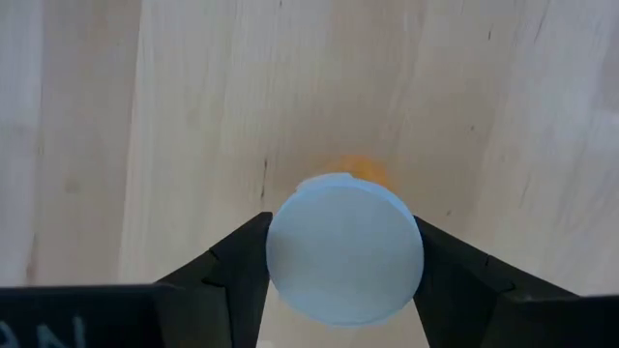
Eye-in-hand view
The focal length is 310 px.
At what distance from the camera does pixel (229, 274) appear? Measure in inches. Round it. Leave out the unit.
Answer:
3
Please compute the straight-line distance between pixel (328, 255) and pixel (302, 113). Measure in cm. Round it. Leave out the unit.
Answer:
9
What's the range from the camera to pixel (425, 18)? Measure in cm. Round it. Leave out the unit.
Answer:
15
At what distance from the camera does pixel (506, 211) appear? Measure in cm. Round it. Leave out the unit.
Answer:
17
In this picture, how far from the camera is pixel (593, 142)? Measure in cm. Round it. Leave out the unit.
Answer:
16
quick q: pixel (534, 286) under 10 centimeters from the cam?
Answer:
yep
